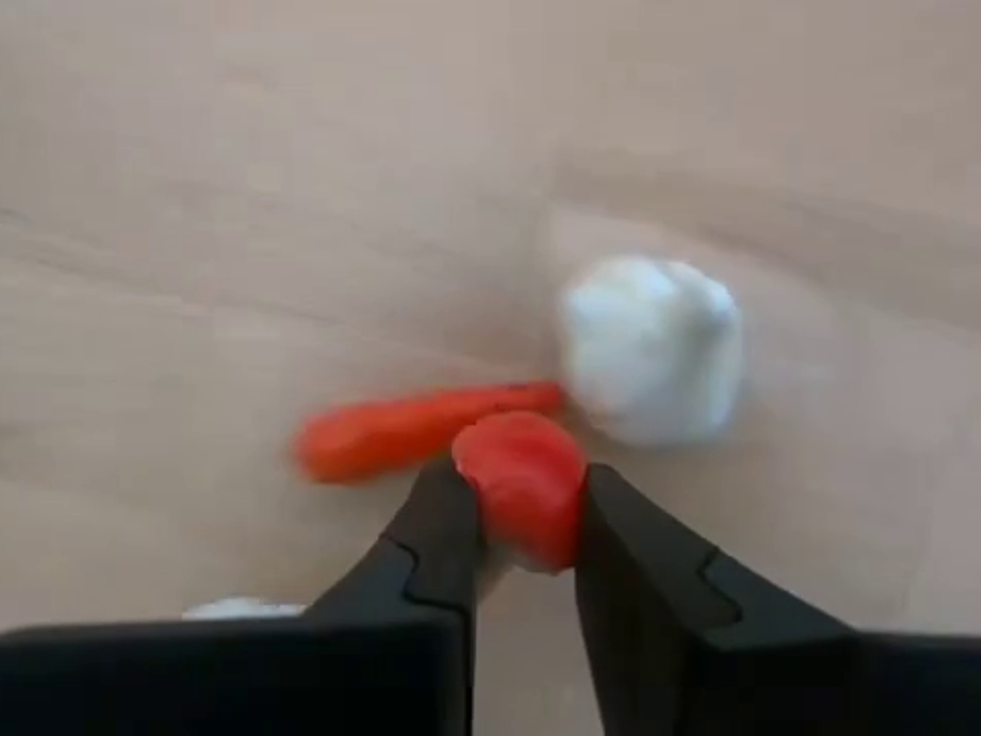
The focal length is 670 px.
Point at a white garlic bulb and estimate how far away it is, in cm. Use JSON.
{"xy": [650, 330], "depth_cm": 11.4}
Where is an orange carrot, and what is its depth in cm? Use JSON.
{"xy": [368, 438], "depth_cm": 13.1}
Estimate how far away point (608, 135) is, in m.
0.137
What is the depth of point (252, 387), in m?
0.142
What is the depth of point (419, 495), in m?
0.090
